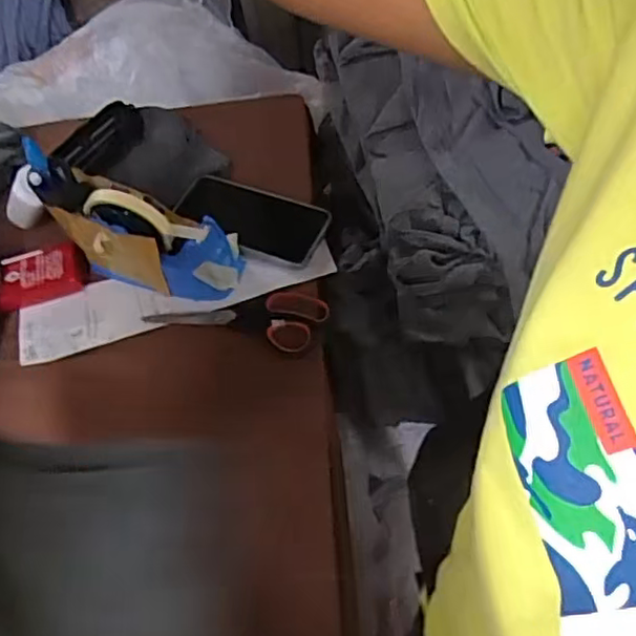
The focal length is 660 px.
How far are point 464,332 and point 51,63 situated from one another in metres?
0.749

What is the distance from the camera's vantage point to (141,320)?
66.3 centimetres

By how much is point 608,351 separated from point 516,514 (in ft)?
0.209

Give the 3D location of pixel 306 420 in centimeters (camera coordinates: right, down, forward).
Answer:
(-1.0, 9.3, 60.0)

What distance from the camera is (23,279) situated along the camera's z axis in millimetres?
680

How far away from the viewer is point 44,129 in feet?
2.801

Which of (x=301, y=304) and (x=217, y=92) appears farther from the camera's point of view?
(x=217, y=92)

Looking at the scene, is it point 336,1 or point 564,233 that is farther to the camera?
point 336,1

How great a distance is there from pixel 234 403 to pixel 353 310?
6.19 inches

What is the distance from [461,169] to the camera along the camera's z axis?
0.630 m

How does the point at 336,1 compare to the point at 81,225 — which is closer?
the point at 336,1

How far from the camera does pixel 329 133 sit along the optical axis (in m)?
0.856

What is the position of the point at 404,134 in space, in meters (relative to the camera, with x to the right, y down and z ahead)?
(0.095, -0.201, 0.727)

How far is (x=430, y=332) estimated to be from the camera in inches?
24.67

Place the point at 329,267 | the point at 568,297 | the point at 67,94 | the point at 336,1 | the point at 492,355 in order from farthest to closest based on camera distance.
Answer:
1. the point at 67,94
2. the point at 329,267
3. the point at 492,355
4. the point at 336,1
5. the point at 568,297

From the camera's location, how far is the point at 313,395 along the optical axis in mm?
609

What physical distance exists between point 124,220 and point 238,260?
0.117 m

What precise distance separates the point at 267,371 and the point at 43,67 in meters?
0.650

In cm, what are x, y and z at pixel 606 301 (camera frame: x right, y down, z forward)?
(9.2, -0.5, 21.1)

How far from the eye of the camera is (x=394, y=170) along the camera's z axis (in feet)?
2.211

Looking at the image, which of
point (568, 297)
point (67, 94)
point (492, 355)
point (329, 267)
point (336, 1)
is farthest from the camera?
point (67, 94)

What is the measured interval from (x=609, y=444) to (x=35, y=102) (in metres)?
0.929

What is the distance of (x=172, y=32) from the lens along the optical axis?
0.960 metres
